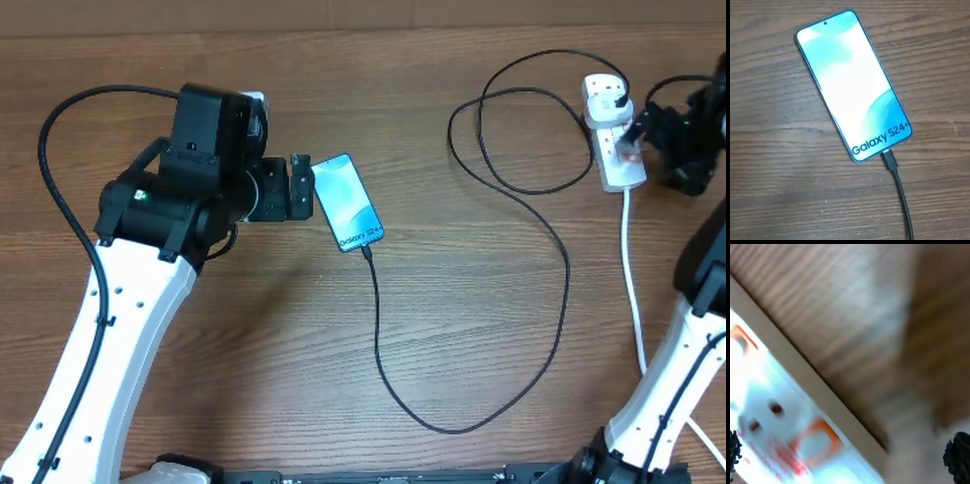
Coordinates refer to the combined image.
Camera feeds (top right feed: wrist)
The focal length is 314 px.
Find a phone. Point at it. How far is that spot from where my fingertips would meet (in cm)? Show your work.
Where the fingertips would meet: pixel (812, 212), depth ≈ 9.5 cm
Phone: pixel (854, 85), depth ≈ 34.2 cm
Ahead = object depth - fingertip depth = 34.2 - 9.5 = 24.7 cm
Right of the fingertips ≈ 4.4 cm
Down from the fingertips ≈ -5.1 cm
Total distance = √(ahead² + right² + down²) = √(24.7² + 4.4² + (-5.1)²) = 25.6 cm
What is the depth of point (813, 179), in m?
0.332
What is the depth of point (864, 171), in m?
0.341
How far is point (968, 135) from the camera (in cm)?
36.4
